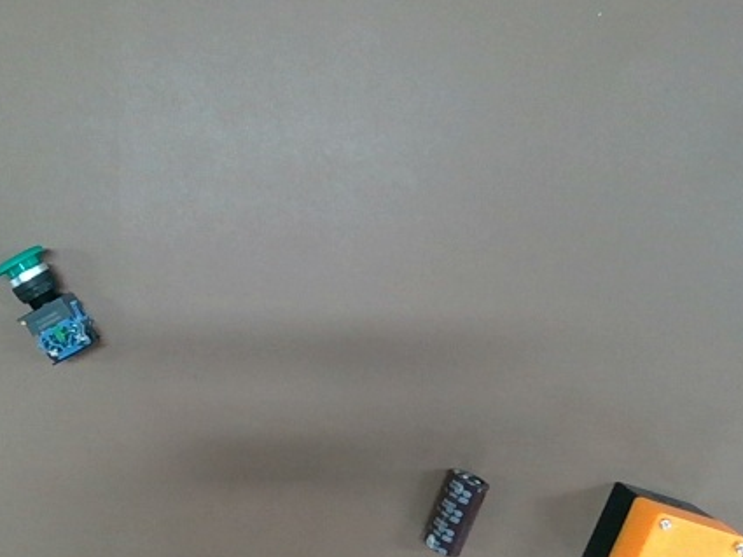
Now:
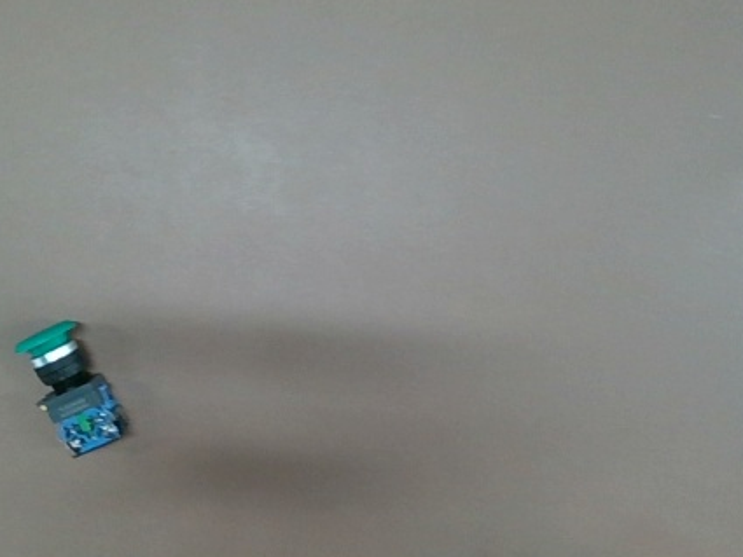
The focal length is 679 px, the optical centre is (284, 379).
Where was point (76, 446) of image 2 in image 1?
[54, 354]
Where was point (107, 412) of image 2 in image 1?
[79, 324]
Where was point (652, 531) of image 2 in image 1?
[579, 401]
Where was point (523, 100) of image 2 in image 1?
[422, 14]
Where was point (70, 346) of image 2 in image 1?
[41, 267]
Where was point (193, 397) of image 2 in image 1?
[154, 307]
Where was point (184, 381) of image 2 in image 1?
[145, 293]
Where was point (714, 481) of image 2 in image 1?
[631, 351]
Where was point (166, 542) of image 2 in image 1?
[143, 439]
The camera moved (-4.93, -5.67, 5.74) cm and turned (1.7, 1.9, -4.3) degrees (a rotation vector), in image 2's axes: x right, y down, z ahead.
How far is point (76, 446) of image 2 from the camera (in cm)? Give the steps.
In image 1: (54, 354)
Lens distortion: small
With the camera's turn undone = (54, 354) rotated by (-1.7, -1.9, 4.3) degrees = (31, 356)
Parallax in y = 356 - 446 = -90 px
Pixels from centre = 356 - 379 = -23 px
Depth = (focal length · move down - pixels from centre · move ahead) / parallax = (679 · (-5.67) - (-23) · 5.74) / (-90) = (-3849.93 - (-132.02)) / (-90) = -3717.91 / (-90) = 41.3 cm
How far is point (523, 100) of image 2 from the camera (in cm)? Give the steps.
In image 1: (422, 14)
Lens distortion: small
With the camera's turn undone = (422, 14) rotated by (-1.7, -1.9, 4.3) degrees = (422, 52)
Parallax in x = 422 - 523 = -101 px
Pixels from centre = 422 - 284 = 138 px
Depth = (focal length · move right - pixels from centre · move ahead) / parallax = (679 · (-4.93) - 138 · 5.74) / (-101) = (-3347.47 - 792.12) / (-101) = -4139.59 / (-101) = 41.0 cm
